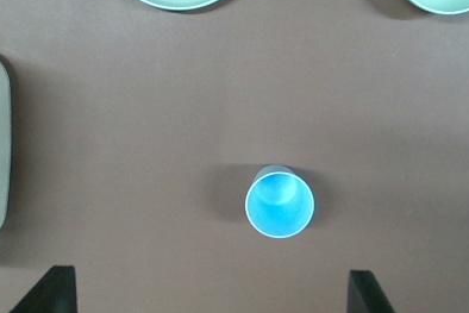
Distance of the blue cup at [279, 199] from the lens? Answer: Somewhere near 592 mm.
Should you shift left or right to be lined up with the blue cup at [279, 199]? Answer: Should be right.
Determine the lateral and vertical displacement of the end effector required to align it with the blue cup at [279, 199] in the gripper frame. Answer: Shift 57 mm to the right and 76 mm down.
